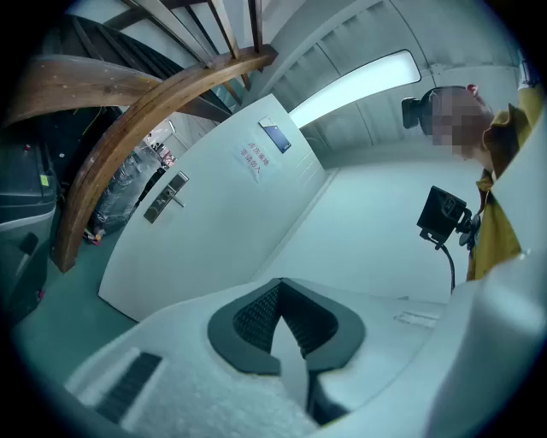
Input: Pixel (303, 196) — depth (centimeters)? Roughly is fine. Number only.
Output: 106
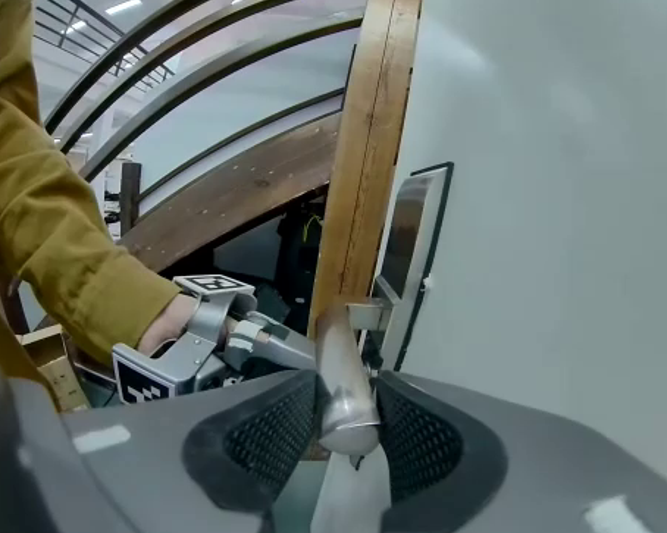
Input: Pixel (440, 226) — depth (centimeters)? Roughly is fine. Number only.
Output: 14
